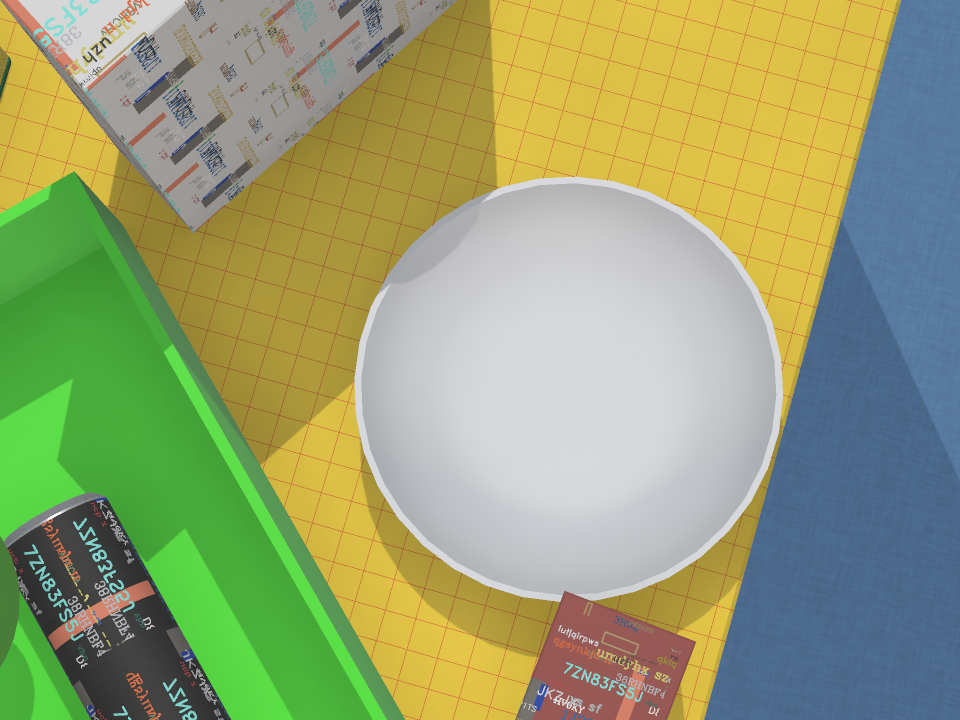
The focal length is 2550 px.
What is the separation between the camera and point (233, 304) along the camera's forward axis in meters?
1.179

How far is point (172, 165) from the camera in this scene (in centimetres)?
106.8

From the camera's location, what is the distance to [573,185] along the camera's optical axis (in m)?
1.140

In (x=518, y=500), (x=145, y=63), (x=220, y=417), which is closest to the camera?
(x=145, y=63)

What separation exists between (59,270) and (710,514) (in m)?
0.320

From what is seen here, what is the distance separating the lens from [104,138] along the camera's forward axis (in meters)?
1.192

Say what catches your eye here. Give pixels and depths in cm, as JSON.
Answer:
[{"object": "bowl", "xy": [568, 389], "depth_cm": 116.5}]

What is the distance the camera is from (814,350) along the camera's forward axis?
2.087 meters

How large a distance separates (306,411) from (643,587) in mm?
178

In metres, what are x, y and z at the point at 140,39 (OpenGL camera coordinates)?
(-0.121, 0.115, -0.913)

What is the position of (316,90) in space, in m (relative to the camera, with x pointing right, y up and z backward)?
(-0.073, 0.120, -1.140)

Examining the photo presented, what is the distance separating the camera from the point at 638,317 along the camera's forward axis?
3.831 feet

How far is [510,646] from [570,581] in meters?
0.050

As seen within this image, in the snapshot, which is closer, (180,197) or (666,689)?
(666,689)

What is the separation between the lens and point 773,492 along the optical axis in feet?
6.800

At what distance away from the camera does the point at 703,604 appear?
1154 mm

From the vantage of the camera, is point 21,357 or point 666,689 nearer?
point 666,689

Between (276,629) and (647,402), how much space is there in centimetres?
19.7
